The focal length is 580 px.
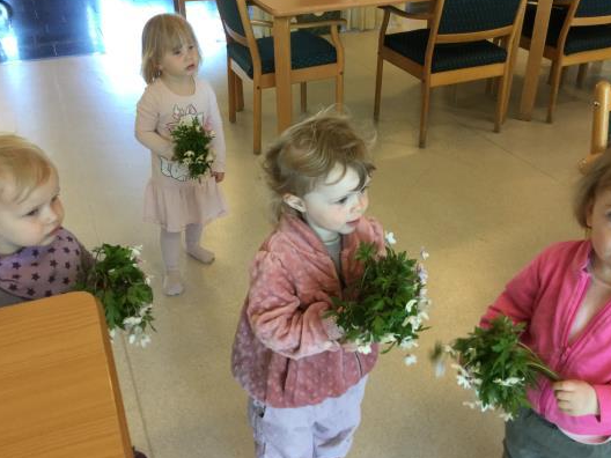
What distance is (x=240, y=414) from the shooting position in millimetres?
1957

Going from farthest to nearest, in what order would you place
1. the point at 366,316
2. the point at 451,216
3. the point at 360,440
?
the point at 451,216
the point at 360,440
the point at 366,316

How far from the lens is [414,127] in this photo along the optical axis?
3.90 metres

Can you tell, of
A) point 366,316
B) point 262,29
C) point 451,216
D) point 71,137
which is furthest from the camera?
point 262,29

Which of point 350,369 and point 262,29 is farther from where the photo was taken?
point 262,29

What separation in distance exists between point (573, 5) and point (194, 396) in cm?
315

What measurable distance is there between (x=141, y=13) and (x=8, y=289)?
19.0 feet

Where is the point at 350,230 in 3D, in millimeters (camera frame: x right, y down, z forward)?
(93, 4, 1223)

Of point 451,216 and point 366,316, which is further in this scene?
point 451,216

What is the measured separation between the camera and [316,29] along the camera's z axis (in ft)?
16.2

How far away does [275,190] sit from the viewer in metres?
1.25

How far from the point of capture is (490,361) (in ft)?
3.59

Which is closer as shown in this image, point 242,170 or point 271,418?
point 271,418

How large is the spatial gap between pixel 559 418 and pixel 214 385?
1.21 m

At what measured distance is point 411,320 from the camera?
1112 millimetres

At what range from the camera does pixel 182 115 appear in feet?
6.94

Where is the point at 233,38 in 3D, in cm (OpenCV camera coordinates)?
(-45, -119, 365)

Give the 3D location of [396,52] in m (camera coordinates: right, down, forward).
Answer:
(0.59, -1.14, 3.76)

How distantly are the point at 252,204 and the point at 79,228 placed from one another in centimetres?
87

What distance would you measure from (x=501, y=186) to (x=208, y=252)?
1.65m

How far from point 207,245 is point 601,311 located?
194cm

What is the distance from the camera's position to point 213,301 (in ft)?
7.98

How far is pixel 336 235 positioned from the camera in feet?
4.20
